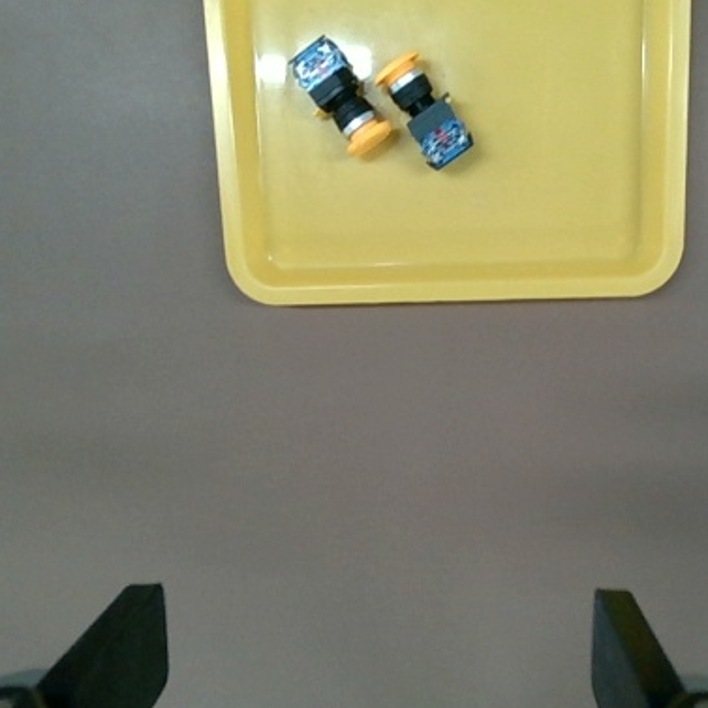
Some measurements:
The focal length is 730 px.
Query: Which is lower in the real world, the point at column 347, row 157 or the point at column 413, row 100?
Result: The point at column 347, row 157 is lower.
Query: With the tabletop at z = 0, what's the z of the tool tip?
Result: I'd estimate 40.5cm.
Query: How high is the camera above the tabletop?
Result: It's 55.4cm up.
